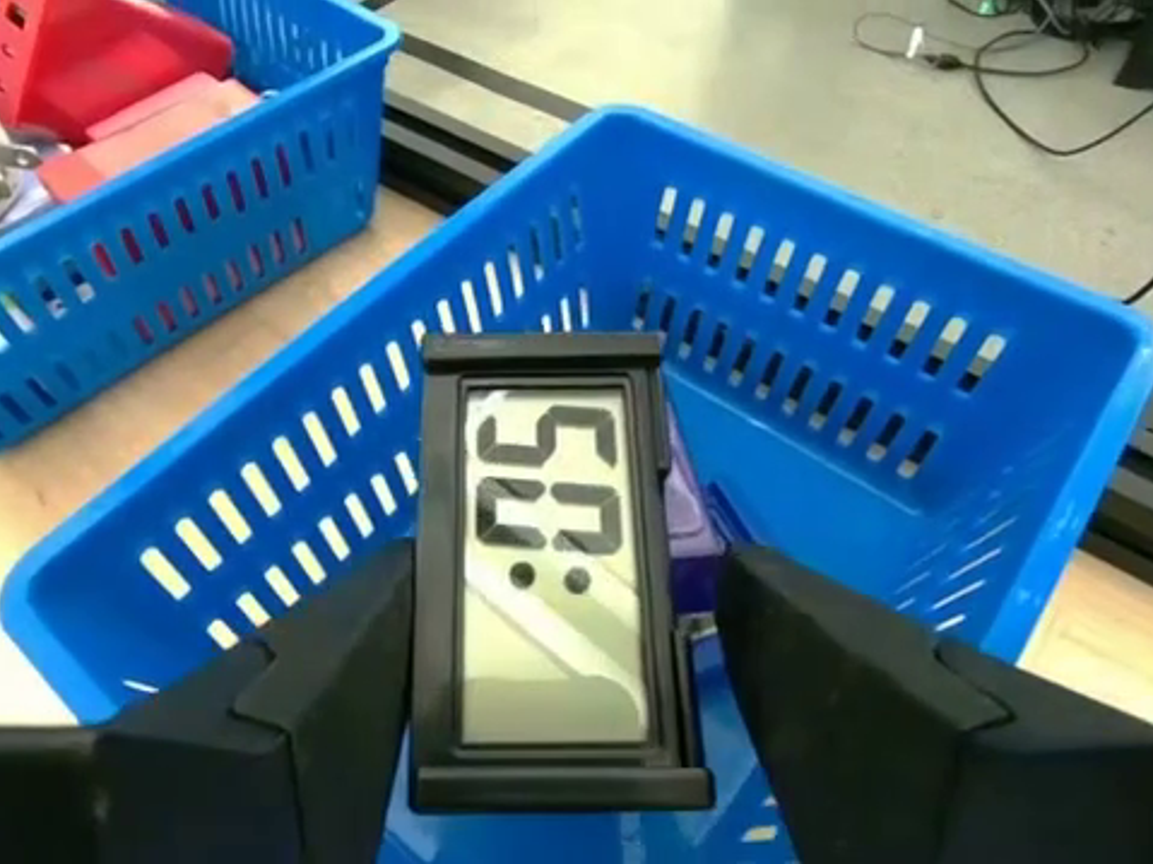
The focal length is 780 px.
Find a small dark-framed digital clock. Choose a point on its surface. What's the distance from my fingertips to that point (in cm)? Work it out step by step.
Where the fingertips would meet: pixel (564, 562), depth ≈ 10.9 cm
Small dark-framed digital clock: pixel (557, 552), depth ≈ 9.5 cm
Ahead = object depth − fingertip depth = 9.5 − 10.9 = -1.4 cm
Right of the fingertips ≈ -0.2 cm
Down from the fingertips ≈ -0.4 cm
Distance = √(ahead² + right² + down²) = √((-1.4)² + (-0.2)² + (-0.4)²) = 1.5 cm
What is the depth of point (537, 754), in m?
0.09
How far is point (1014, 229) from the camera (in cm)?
142.9
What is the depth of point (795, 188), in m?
0.15
